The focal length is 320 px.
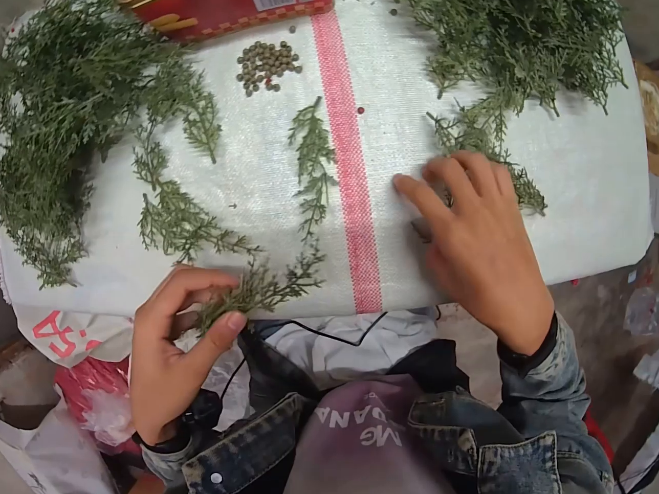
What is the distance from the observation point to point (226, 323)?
21.6 centimetres

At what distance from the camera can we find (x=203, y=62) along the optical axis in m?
0.273

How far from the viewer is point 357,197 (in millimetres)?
309

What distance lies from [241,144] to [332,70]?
12.0 cm

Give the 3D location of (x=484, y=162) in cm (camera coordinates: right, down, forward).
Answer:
(12.8, -6.6, 22.9)

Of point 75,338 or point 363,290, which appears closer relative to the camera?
point 363,290

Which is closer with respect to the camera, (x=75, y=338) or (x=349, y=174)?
(x=349, y=174)

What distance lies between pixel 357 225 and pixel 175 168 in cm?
19.8

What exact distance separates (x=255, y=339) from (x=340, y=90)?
1.164 ft

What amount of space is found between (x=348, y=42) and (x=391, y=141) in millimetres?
114

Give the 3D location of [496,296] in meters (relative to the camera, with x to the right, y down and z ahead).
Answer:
(0.124, 0.038, 0.208)

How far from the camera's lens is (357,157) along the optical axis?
302 millimetres

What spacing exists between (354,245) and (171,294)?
182mm

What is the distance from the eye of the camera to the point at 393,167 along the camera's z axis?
303 mm

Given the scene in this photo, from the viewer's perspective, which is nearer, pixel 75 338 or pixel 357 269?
pixel 357 269

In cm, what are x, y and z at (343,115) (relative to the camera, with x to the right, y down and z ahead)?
(1.6, -13.0, 29.2)

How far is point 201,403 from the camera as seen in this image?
0.833ft

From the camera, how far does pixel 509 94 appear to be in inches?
9.73

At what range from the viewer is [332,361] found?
1.353 feet

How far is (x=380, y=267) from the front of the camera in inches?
12.74

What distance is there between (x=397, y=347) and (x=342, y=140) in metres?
0.299
